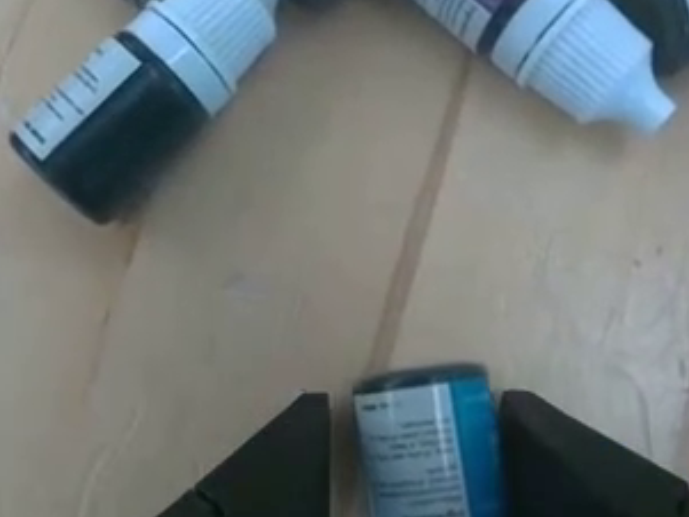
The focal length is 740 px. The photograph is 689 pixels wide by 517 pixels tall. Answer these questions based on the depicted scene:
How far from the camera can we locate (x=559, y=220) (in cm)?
11.5

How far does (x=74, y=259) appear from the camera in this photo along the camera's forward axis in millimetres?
119

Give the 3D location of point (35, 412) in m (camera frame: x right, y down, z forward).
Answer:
(-0.048, 0.024, 0.115)

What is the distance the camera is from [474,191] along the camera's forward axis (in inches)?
4.60

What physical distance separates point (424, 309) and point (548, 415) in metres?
0.026

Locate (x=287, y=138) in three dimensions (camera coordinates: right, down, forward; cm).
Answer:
(-0.9, -1.9, 12.0)

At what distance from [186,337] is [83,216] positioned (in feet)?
0.078

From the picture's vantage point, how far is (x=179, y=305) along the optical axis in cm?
11.6

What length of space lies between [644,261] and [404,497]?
5.2cm

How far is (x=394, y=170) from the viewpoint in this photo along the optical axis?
4.64 inches

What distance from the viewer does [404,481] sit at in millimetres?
97

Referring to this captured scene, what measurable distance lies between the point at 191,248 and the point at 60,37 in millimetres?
42

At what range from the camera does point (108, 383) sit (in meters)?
0.115

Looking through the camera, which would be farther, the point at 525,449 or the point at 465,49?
the point at 465,49

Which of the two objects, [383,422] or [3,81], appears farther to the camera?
[3,81]

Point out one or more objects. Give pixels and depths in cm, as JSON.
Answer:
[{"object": "blue food coloring bottle", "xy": [426, 479], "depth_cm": 9.6}]

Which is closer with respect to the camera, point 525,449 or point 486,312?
point 525,449

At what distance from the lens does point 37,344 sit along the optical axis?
117 millimetres
